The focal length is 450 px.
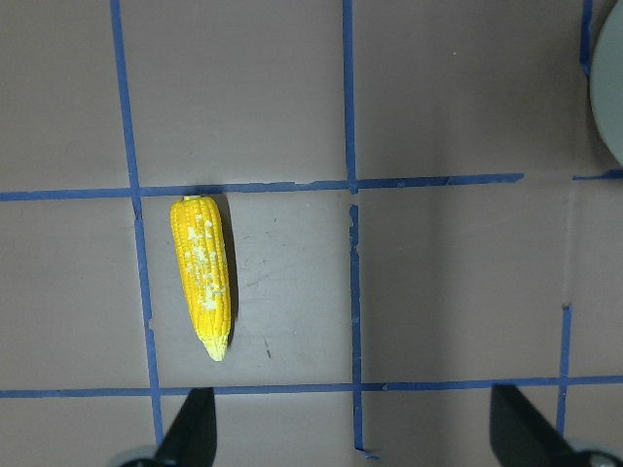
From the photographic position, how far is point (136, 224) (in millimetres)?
499

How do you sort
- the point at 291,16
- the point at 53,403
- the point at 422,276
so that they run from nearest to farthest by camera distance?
the point at 291,16, the point at 422,276, the point at 53,403

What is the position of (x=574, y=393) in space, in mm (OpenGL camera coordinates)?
(303, -184, -524)

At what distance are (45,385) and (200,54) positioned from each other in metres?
0.423

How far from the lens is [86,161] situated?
48.8 centimetres

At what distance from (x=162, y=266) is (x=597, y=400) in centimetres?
52.6

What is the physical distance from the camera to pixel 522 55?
0.460 metres

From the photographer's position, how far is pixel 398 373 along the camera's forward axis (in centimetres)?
52.3

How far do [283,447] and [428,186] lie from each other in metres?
0.351

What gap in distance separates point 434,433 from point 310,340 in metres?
0.188

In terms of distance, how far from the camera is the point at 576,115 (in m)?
0.470

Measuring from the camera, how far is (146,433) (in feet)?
1.782

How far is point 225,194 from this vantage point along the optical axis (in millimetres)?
492

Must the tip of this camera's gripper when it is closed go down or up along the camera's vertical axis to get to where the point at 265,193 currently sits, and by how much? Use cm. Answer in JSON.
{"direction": "up", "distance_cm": 10.3}

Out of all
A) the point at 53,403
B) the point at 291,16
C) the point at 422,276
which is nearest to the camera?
the point at 291,16

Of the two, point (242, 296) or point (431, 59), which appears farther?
point (242, 296)

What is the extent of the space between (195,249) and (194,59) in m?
0.197

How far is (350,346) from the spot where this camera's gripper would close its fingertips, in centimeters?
36.7

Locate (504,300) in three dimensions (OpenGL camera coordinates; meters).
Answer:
(0.214, -0.073, -0.506)

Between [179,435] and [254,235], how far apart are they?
15.25 inches

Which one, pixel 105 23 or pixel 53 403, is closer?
pixel 105 23

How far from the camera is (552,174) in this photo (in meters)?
0.481

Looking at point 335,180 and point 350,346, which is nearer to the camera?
point 335,180

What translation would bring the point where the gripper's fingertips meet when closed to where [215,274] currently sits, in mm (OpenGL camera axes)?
(-113, 17, -303)

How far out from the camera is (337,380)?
1.728ft

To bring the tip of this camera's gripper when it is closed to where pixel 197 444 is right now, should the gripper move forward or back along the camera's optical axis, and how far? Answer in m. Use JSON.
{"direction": "back", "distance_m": 0.036}

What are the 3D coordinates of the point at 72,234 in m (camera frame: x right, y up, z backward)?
(-0.269, 0.000, -0.502)
